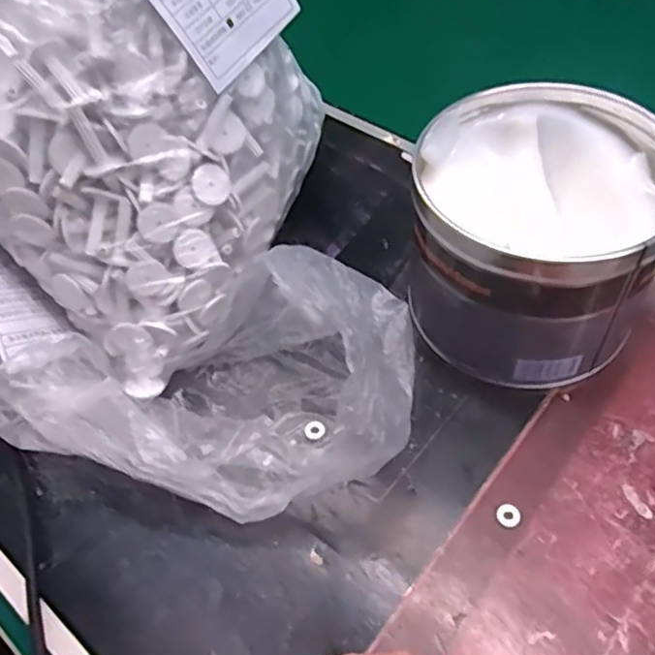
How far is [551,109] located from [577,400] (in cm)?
15.6

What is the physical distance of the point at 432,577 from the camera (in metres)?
0.28

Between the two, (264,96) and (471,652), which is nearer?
(471,652)

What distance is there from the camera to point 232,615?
11.18 inches

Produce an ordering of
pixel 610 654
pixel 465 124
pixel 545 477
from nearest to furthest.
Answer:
pixel 610 654 → pixel 545 477 → pixel 465 124

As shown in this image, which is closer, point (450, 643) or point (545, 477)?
point (450, 643)

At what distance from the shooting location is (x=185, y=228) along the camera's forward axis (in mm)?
316

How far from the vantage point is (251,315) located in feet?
1.17

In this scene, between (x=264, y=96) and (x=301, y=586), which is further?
(x=264, y=96)

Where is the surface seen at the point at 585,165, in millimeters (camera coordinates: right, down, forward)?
(138, -87, 336)

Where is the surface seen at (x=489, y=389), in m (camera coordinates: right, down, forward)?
(0.089, 0.034, 0.343)

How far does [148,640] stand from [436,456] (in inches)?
6.22

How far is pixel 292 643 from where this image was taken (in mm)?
276

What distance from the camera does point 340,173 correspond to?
1.514 feet

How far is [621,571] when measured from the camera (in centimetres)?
27.9

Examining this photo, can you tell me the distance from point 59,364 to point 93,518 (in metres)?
0.08

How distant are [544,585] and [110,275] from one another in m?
0.25

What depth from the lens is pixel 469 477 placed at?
311mm

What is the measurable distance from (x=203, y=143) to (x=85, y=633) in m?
0.23

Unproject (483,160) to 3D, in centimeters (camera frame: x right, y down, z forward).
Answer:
(8.6, -9.2, 34.7)

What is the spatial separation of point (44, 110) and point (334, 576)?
24.6 centimetres

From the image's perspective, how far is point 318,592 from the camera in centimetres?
28.7

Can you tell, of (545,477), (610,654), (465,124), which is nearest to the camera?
(610,654)
